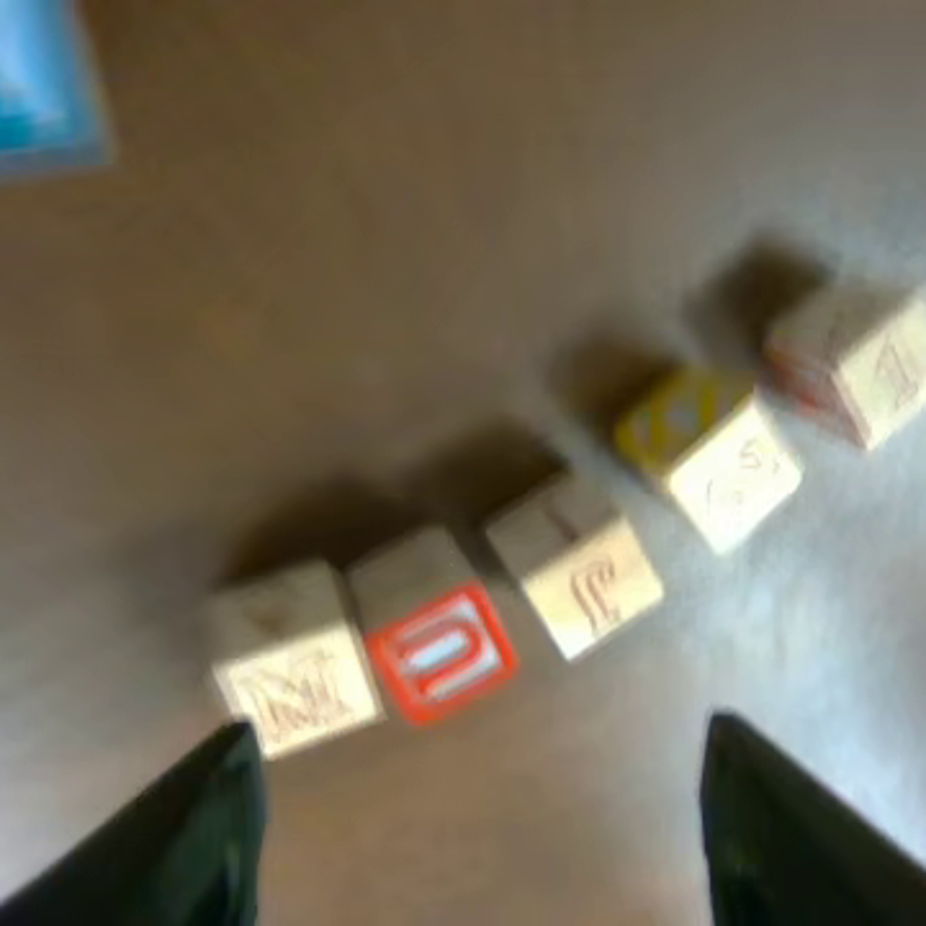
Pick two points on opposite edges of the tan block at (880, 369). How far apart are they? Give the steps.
Actual span ≈ 3.9 cm
Edge pixels: (824, 295), (915, 416)
Span in the image = √((915 − 824)² + (416 − 295)²) = 151 px
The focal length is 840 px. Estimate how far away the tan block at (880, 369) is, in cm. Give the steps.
Depth = focal length × actual span / span in the image = 840 × 3.9 / 151 = 21.7 cm
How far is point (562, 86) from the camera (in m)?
0.184
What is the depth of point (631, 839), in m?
0.288
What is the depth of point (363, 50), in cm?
16.9
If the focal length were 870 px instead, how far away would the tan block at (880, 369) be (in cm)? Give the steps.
Depth = focal length × actual span / span in the image = 870 × 3.9 / 151 = 22.5 cm
